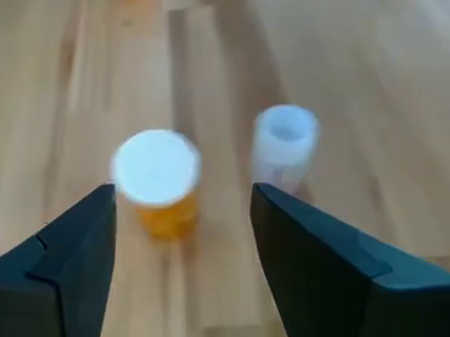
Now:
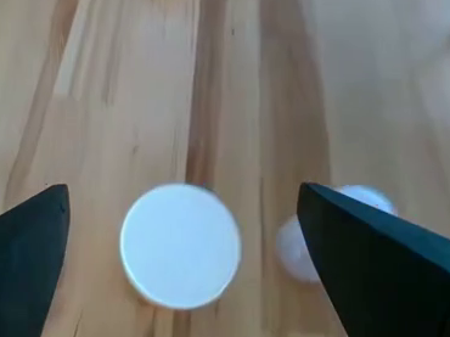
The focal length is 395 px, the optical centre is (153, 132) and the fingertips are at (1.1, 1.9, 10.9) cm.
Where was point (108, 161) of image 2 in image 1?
[116, 147]
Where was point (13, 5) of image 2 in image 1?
[29, 58]
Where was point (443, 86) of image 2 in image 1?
[376, 33]
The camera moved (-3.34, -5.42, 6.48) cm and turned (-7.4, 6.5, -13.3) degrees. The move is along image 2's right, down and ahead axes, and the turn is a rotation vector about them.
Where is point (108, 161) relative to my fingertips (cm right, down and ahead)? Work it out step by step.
In image 1: (116, 147)
Lens distortion: small
Corrected for the turn = (116, 147) rotated by (7.4, -6.5, 13.3) degrees = (74, 82)
Parallax in y = 82 − 161 = -79 px
Pixels from centre = 82 − 132 = -50 px
Depth = (focal length × move down − pixels from centre × move ahead) ÷ parallax = (395 × (-5.42) − (-50) × 6.48) ÷ (-79) = (-2140.9 − (-324)) ÷ (-79) = -1816.9 ÷ (-79) = 23.0 cm
Right of the camera = (x − centre x) × depth ÷ focal length = (108 − 153) × 23.0 ÷ 395 = -2.6 cm
Down from the camera = (y − centre y) × depth ÷ focal length = (161 − 132) × 23.0 ÷ 395 = 1.7 cm
Offset = (right, down, depth) − fingertips = (-2.6, 1.7, 23.0) − (1.1, 1.9, 10.9) = (-3.7, -0.2, 12.1) cm
Between the fingers? no
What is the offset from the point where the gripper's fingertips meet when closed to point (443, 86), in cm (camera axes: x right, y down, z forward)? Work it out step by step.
In image 1: (376, 33)
Lens distortion: small
Corrected for the turn = (376, 33) rotated by (7.4, -6.5, 13.3) degrees = (348, 33)
Parallax in x = 348 − 443 = -95 px
Pixels from centre = 348 − 153 = 195 px
Depth = (focal length × move right − pixels from centre × move ahead) ÷ parallax = (395 × (-3.34) − 195 × 6.48) ÷ (-95) = (-1319.3 − 1263.6) ÷ (-95) = -2582.9 ÷ (-95) = 27.2 cm
Right of the camera ≈ 20.3 cm
Down from the camera ≈ -3.2 cm
Offset = (right, down, depth) − fingertips = (20.3, -3.2, 27.2) − (1.1, 1.9, 10.9) = (19.2, -5.1, 16.3) cm
Between the fingers? no
